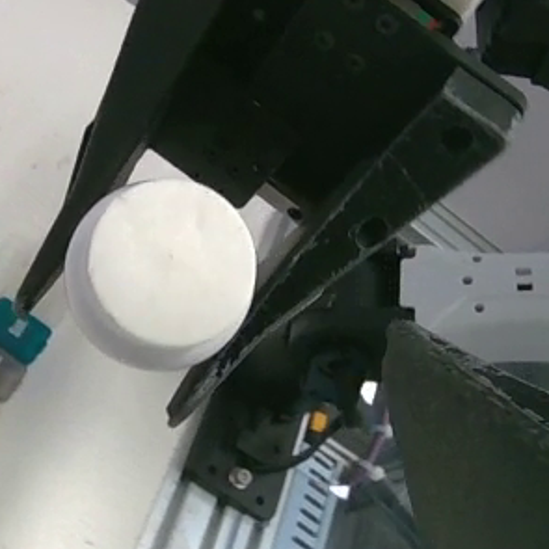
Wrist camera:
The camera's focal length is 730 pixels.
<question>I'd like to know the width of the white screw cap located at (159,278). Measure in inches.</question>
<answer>1.7in</answer>
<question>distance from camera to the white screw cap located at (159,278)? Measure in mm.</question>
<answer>163mm</answer>
